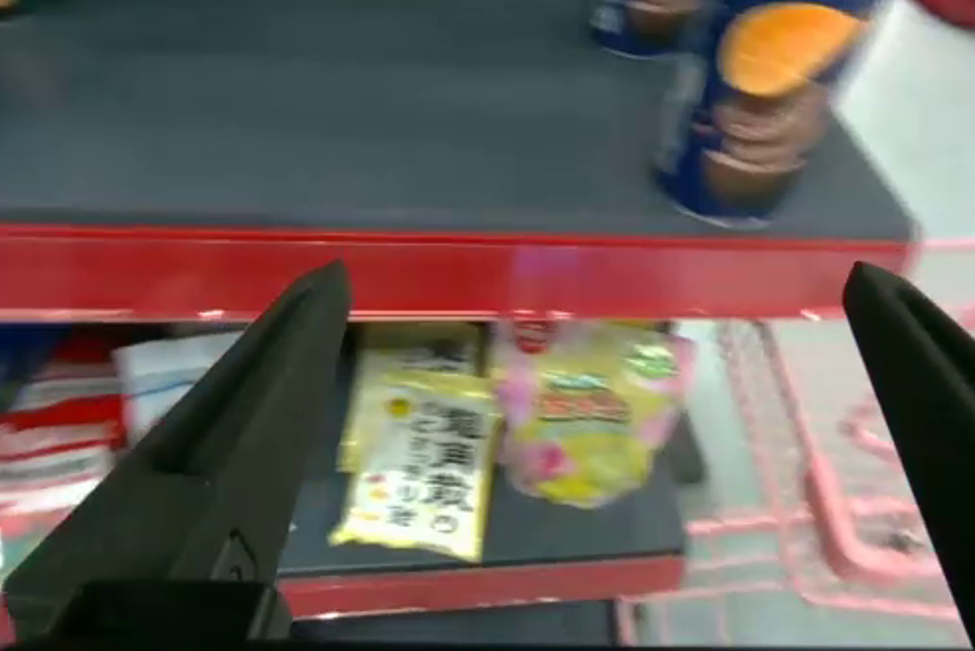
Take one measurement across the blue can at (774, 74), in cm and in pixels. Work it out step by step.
Actual span: about 6.0 cm
Edge pixels: (686, 39), (829, 96)
Span in the image = sqrt((829 - 686)^2 + (96 - 39)^2) = 154 px
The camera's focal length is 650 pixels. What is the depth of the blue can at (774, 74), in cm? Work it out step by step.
Distance from the camera = focal length * actual span / span in the image = 650 * 6.0 / 154 = 25.3 cm
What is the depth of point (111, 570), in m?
0.06
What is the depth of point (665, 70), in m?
0.40
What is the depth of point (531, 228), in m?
0.29
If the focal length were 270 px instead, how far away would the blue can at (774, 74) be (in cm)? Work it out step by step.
Distance from the camera = focal length * actual span / span in the image = 270 * 6.0 / 154 = 10.5 cm
